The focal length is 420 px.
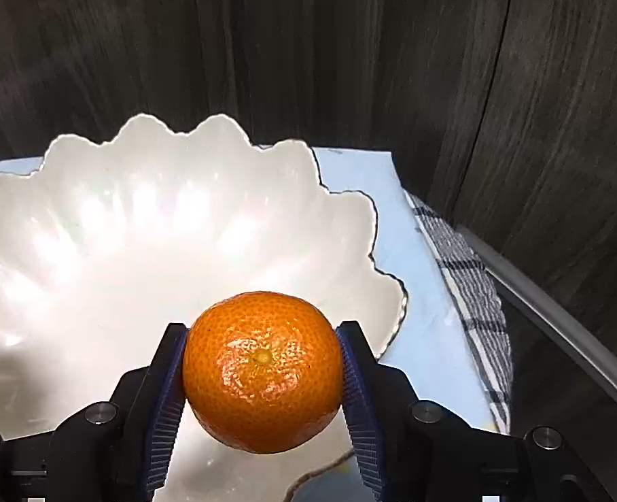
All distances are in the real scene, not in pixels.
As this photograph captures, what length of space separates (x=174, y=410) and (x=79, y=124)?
49.5 centimetres

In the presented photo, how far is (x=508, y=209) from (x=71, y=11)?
0.494 meters

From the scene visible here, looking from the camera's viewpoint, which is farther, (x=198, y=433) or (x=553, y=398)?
(x=553, y=398)

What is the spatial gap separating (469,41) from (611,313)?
0.240 metres

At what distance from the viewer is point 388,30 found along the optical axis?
0.323 metres

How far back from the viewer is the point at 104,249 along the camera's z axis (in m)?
0.272

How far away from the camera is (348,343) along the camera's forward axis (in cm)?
10.4

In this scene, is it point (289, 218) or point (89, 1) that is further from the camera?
point (89, 1)

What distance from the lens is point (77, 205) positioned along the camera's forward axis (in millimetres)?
270

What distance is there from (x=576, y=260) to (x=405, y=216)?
147 millimetres

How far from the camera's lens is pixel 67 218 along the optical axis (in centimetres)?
26.8

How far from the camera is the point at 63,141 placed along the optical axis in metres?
0.258

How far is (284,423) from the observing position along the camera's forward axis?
0.291 ft

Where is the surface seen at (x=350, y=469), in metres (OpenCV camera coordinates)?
(0.024, 0.112, 0.193)

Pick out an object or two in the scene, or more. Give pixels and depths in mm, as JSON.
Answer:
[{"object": "orange tangerine", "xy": [263, 371], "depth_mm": 91}, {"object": "checked towel", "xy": [467, 292], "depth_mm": 269}]

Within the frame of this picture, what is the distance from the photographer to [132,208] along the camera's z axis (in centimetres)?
28.2

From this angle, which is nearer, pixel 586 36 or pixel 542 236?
pixel 586 36

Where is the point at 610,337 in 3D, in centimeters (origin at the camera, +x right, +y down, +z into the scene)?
(25.5, 7.6, 27.8)
